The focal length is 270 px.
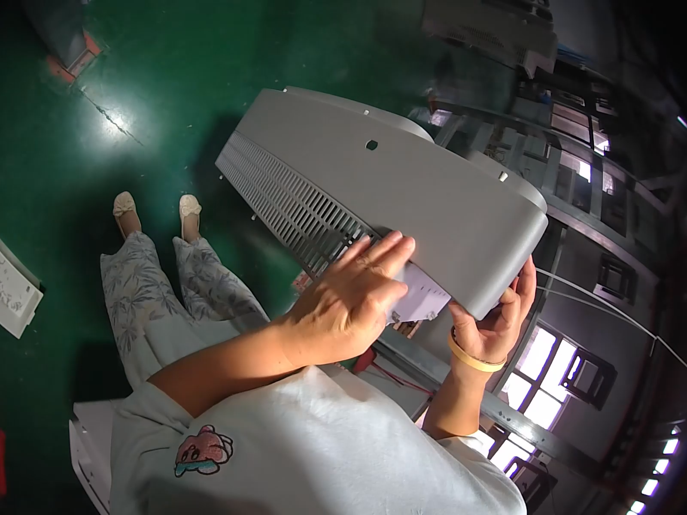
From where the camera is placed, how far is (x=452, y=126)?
202.0 centimetres

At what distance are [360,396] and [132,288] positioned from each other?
526mm

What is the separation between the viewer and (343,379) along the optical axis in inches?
10.26

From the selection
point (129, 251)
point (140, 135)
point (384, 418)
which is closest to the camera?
point (384, 418)

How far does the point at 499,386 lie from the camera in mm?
1533

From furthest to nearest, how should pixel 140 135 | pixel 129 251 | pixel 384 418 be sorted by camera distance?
1. pixel 140 135
2. pixel 129 251
3. pixel 384 418

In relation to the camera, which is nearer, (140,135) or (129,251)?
(129,251)

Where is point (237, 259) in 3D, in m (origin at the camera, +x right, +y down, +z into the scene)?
(-0.539, 0.009, 1.277)

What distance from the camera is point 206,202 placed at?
1045mm

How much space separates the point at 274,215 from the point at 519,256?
1.021 feet

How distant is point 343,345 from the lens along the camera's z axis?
0.23 meters

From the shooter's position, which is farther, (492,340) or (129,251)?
(129,251)

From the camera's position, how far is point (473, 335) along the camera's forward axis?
232 mm

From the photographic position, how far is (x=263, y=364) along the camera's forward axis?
23.0 cm

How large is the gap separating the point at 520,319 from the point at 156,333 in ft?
1.67

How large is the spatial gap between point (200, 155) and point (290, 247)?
2.917 feet

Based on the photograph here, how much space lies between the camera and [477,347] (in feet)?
0.76

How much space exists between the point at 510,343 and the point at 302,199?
301 mm

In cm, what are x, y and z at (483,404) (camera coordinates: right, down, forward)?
(68.0, 67.4, 97.7)

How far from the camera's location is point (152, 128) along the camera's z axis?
709 mm

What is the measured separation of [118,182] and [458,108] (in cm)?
248.4

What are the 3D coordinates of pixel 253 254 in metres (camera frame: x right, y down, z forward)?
(-0.474, -0.018, 1.342)
